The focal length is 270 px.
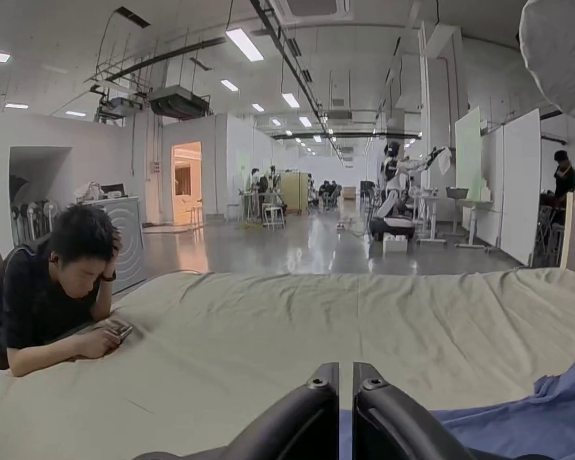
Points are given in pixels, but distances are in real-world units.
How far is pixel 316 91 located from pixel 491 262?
22.778 ft

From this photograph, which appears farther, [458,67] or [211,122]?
[211,122]

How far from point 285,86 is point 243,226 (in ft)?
13.61

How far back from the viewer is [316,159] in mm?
7386

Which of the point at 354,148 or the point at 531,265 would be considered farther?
the point at 354,148

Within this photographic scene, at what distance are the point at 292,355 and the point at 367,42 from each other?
7492 mm

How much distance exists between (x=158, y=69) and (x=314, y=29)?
166.83 inches

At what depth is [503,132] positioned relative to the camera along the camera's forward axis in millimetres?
2621

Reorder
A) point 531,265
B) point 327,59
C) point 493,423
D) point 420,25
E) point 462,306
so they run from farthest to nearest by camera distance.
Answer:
point 327,59, point 420,25, point 531,265, point 462,306, point 493,423

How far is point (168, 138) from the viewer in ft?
23.73

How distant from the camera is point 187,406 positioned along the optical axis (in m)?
0.38

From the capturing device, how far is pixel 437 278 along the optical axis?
0.91m

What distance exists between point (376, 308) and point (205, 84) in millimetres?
7961

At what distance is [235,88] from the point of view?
7123 mm

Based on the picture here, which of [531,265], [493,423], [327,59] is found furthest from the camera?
[327,59]

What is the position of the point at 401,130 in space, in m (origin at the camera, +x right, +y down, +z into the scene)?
(3.079, -2.866, 6.727)

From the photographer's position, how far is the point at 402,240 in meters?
3.28

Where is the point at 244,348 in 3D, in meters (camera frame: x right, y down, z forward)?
(-0.107, 0.263, 0.568)

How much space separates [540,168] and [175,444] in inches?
126.58

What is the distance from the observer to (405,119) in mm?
6746

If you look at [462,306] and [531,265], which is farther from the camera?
[531,265]

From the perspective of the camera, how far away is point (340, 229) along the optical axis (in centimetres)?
520.9

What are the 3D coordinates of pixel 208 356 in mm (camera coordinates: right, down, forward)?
(-185, 271, 536)
